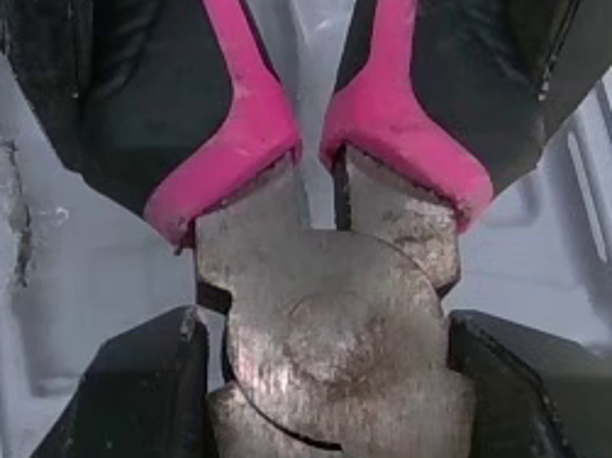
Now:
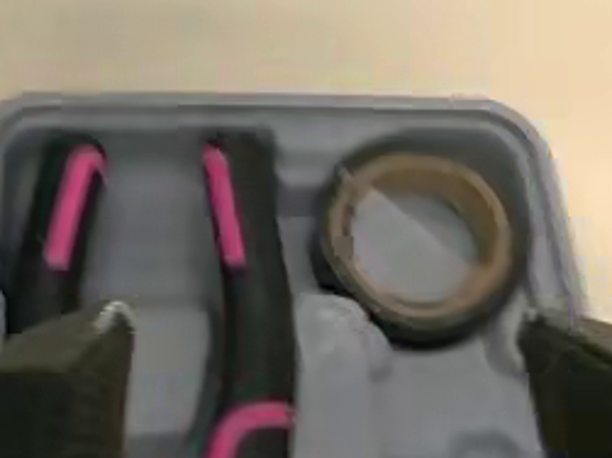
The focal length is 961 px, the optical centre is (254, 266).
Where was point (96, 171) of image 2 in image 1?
out of view
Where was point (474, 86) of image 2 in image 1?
out of view
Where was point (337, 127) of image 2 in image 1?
out of view
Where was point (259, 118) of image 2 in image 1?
out of view
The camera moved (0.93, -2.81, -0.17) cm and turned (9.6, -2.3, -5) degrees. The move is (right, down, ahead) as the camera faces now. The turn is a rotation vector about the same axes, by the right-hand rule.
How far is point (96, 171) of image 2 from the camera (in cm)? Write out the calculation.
Same point in image 1: out of view, so can't triangulate
Depth by eye ~ 19.0 cm
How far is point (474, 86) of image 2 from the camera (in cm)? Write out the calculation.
Same point in image 1: out of view, so can't triangulate
Depth by eye ~ 23.0 cm
